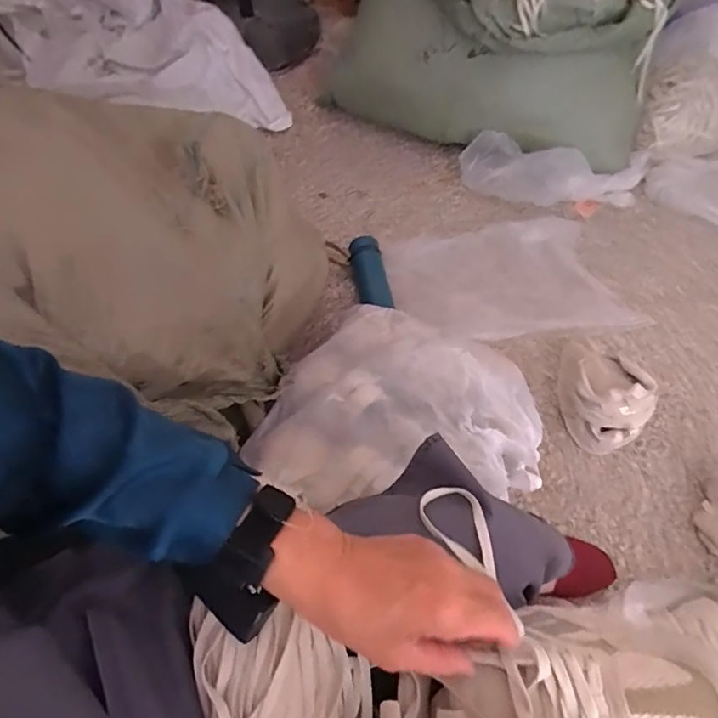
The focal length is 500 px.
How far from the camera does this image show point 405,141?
115.1 centimetres

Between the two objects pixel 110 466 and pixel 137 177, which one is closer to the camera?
pixel 110 466

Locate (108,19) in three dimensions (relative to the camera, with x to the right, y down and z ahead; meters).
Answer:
(-0.630, -0.855, 1.261)

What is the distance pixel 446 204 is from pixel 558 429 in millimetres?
535

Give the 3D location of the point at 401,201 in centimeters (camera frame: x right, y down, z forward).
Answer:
(9.5, -34.9, 110.9)

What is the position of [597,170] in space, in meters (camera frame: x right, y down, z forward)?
(0.521, -0.411, 1.084)

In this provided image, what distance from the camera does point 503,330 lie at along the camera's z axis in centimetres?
96.9

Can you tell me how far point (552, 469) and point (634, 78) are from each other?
2.559 feet

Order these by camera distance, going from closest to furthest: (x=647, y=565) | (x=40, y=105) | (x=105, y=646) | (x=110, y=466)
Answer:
(x=110, y=466), (x=105, y=646), (x=40, y=105), (x=647, y=565)

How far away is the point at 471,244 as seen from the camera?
103.7 centimetres

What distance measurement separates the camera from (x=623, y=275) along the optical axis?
3.400ft

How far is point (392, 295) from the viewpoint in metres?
1.009

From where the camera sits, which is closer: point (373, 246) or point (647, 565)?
point (647, 565)

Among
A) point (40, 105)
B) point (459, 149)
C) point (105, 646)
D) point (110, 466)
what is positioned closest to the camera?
point (110, 466)

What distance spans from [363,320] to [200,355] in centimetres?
29.1

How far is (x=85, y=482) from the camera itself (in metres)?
0.277

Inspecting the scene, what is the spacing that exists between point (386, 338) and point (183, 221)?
340 millimetres

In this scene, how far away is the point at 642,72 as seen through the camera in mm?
982

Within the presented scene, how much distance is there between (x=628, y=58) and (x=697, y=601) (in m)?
0.948

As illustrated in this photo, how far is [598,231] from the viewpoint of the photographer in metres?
1.076

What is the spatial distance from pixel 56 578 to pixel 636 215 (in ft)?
3.966

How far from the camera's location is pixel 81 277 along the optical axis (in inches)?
19.12

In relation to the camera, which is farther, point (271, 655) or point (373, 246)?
point (373, 246)
